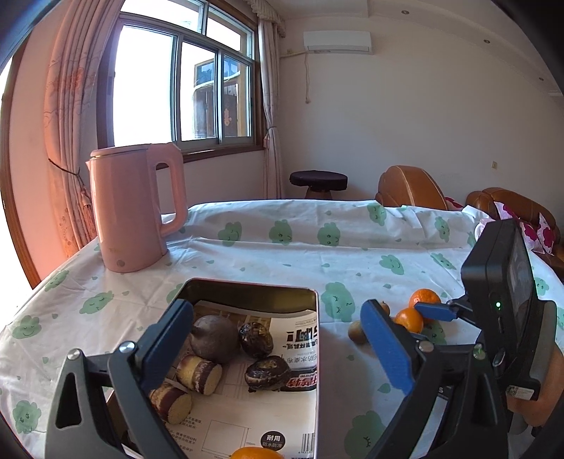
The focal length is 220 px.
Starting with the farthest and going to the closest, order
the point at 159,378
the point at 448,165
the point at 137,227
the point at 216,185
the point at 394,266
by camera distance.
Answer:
1. the point at 448,165
2. the point at 216,185
3. the point at 394,266
4. the point at 137,227
5. the point at 159,378

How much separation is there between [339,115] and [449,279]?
2.353 meters

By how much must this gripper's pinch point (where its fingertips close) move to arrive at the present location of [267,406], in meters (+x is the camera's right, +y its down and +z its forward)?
(-0.007, 0.102, 0.011)

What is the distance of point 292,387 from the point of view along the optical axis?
15.7cm

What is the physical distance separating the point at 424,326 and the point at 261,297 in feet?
0.677

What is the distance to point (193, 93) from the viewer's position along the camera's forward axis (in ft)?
4.150

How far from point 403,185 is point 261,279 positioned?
1342 mm

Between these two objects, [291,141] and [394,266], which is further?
[291,141]

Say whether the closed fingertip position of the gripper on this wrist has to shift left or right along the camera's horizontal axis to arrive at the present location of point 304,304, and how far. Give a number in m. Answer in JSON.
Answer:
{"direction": "right", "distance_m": 0.031}

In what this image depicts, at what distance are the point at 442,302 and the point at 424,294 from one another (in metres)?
0.074

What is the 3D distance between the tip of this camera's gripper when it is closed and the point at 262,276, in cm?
18.1

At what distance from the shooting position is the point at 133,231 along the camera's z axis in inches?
11.93

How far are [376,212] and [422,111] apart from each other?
7.673 feet

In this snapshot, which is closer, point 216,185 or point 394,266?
point 394,266

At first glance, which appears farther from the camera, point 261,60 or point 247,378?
point 261,60

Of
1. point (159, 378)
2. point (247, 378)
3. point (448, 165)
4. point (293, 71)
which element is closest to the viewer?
point (159, 378)

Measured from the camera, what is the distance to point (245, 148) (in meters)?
1.888

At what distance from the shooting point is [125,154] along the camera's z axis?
0.825 feet

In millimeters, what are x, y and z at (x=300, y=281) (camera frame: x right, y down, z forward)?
(34, 55, 294)

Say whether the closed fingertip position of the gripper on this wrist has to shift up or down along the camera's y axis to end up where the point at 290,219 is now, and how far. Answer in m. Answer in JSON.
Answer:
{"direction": "up", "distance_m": 0.076}

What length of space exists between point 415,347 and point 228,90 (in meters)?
2.202

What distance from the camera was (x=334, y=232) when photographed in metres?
0.397

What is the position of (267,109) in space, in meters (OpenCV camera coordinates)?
(-0.091, -1.376, 1.956)

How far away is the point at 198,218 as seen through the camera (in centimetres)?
41.6

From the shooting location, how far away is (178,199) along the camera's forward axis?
341 millimetres

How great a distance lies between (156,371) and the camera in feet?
0.219

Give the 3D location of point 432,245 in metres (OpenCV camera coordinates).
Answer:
(0.339, 0.009, 0.377)
